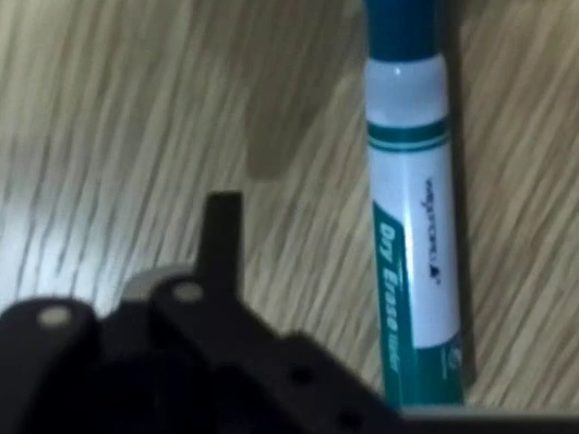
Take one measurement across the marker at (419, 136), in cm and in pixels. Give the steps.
True size ≈ 1.5 cm
Endpoints: (369, 138), (450, 135)
Apparent size = √((450 − 369)² + (138 − 135)²) = 81 px
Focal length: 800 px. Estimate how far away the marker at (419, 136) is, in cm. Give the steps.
Distance from the camera = focal length × true size / apparent size = 800 × 1.5 / 81 = 14.8 cm
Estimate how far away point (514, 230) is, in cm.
17.7
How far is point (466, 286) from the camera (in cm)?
18.2
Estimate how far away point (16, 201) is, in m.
0.173
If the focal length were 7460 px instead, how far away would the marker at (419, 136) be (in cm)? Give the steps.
Distance from the camera = focal length × true size / apparent size = 7460 × 1.5 / 81 = 138.1 cm
